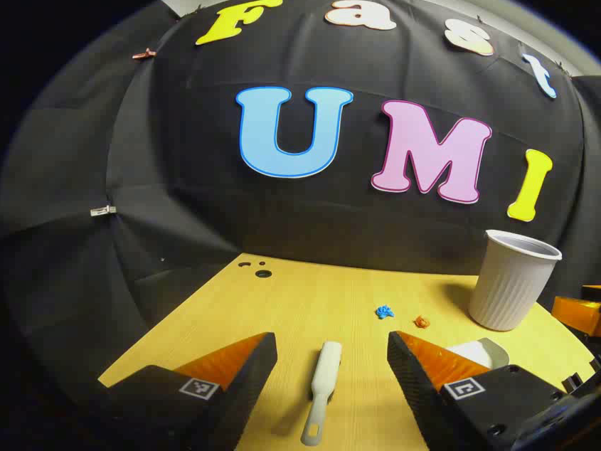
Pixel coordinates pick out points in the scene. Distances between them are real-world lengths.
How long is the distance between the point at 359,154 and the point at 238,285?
535mm

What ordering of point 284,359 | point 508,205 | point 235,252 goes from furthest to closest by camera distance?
point 235,252, point 508,205, point 284,359

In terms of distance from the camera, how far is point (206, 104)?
1.955 feet

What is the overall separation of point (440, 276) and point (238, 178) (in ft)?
2.568

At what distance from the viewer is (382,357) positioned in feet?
1.131

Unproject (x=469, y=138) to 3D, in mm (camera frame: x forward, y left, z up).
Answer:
(487, -486, 303)

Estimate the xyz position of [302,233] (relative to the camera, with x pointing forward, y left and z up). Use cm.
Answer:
(72.4, -0.6, -2.9)

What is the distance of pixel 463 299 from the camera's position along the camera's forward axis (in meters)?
0.521

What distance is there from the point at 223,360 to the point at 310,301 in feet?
1.544

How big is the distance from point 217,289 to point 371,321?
0.404m

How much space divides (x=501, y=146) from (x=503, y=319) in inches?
22.36

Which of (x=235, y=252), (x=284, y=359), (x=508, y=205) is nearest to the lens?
(x=284, y=359)

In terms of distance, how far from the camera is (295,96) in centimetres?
55.5

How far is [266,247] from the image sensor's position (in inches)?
30.15

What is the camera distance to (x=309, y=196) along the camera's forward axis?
0.668 metres

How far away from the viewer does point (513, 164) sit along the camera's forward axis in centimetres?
45.1

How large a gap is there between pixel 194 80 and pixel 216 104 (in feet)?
0.573

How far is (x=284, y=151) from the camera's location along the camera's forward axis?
620 mm

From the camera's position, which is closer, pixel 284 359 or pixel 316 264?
pixel 284 359

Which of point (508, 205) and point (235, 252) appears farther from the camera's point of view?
point (235, 252)

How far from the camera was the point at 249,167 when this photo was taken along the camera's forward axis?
66.0 centimetres

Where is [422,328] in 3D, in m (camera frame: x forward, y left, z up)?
(0.418, -0.276, -0.270)
